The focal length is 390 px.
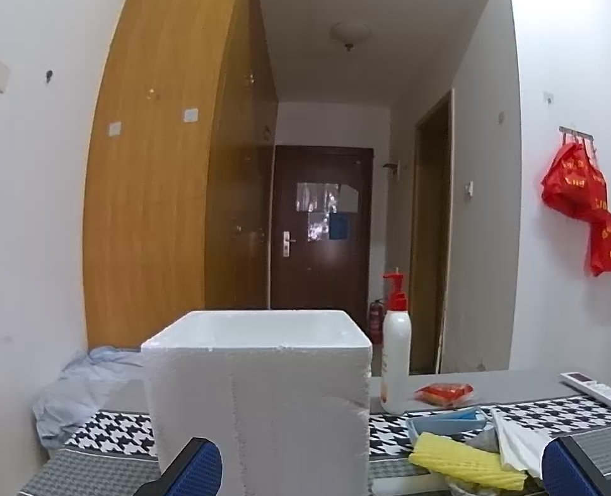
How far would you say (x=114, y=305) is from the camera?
1.526m

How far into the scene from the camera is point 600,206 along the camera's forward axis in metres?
1.280

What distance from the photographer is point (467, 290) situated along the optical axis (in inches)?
75.24

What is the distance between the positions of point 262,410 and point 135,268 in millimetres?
1429

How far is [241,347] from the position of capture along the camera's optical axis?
0.267 meters

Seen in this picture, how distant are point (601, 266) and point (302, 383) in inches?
64.64

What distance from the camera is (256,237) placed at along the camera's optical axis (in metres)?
3.087

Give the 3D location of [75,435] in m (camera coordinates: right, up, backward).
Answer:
(-0.328, -0.226, -0.417)

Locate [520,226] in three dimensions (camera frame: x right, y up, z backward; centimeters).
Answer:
(85.9, 11.7, -140.8)

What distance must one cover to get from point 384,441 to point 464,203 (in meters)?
1.838

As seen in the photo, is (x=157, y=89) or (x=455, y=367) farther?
(x=455, y=367)

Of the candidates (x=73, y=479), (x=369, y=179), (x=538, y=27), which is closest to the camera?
(x=73, y=479)

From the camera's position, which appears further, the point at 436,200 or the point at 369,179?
the point at 369,179

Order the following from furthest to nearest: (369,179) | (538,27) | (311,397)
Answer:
(369,179)
(538,27)
(311,397)

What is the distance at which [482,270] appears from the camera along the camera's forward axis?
1.744m

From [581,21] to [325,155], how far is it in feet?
9.516

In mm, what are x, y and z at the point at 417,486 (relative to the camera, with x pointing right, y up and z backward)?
(100, -223, -303)

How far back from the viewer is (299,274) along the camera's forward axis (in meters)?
4.044

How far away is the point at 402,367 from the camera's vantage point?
0.494 meters

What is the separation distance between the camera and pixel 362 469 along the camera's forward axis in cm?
27.3

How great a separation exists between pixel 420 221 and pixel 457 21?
5.120ft

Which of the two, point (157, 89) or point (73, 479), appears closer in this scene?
point (73, 479)

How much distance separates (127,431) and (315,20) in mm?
2697
